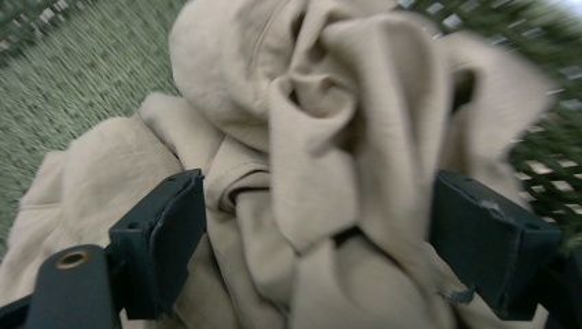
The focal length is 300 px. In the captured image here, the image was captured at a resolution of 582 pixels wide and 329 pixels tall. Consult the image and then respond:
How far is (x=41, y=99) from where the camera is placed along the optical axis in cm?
24.9

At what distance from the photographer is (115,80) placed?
251 millimetres

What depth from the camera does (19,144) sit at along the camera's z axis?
0.239 m

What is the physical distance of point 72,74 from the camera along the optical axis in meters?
0.254

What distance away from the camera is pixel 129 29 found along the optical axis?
263mm

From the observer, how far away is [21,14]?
0.267 meters

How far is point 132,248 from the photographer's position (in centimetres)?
6.5

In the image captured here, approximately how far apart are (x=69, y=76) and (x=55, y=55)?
0.084 feet

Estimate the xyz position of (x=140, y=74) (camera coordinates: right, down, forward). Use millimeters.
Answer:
(-128, -77, 252)

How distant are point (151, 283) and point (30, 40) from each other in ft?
1.022

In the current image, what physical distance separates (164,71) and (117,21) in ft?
0.234

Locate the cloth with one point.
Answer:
(323, 103)

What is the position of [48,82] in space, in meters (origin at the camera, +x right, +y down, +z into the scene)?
(-0.207, -0.070, 0.253)

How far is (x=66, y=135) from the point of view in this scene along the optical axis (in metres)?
0.241

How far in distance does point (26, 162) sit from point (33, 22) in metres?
0.132
